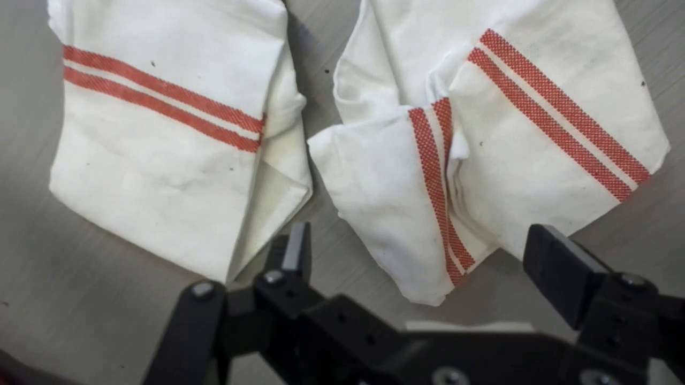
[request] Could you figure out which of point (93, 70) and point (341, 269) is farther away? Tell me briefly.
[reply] Checking point (93, 70) against point (341, 269), the farther from the camera turns out to be point (341, 269).
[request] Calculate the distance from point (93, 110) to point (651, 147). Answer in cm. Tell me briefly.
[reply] Point (651, 147) lies at a distance from point (93, 110) of about 35.8 cm.
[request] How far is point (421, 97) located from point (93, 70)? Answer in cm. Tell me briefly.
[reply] The distance separating point (421, 97) and point (93, 70) is roughly 21.5 cm.
